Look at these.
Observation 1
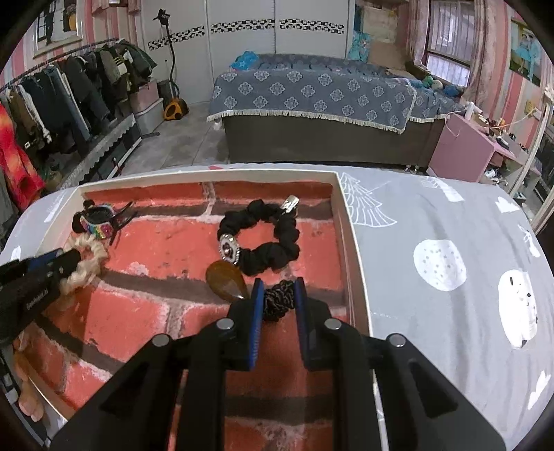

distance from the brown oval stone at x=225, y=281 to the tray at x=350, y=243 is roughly 0.089 m
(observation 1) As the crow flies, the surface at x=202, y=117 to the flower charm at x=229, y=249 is 2.770 m.
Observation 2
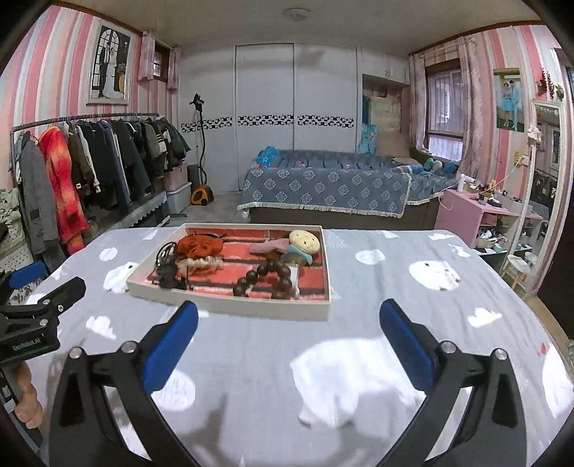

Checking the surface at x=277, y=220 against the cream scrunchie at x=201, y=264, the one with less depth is the cream scrunchie at x=201, y=264.
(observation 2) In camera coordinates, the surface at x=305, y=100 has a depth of 3.004 m.
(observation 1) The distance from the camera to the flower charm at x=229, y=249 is 0.152 m.
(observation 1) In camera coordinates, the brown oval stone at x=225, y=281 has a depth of 0.140 m.
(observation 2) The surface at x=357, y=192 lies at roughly 1.595 m from the camera.
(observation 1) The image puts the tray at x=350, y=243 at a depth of 0.140 m.
